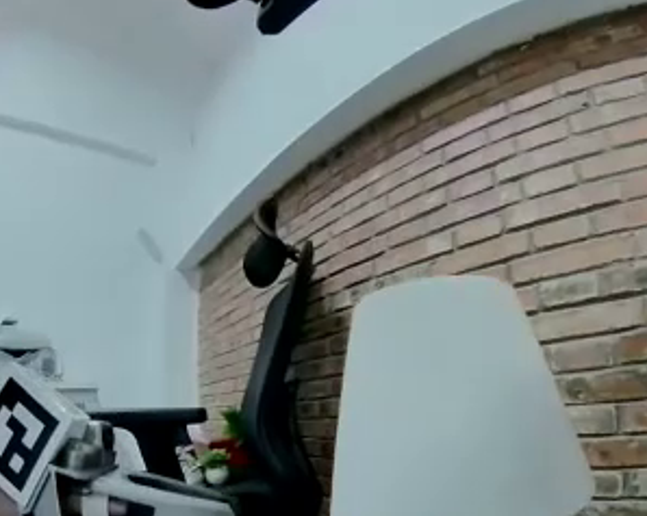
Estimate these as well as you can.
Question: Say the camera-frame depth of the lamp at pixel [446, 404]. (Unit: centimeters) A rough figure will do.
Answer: Approx. 17 cm

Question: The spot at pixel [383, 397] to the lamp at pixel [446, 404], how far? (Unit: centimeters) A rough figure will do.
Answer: Approx. 4 cm

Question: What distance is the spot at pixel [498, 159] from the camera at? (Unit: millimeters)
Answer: Approx. 687 mm

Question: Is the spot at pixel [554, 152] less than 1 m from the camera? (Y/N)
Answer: Y

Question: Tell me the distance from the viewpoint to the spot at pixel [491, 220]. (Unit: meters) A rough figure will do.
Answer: Approx. 0.65 m

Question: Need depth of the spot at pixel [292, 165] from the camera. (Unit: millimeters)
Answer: Approx. 1270 mm

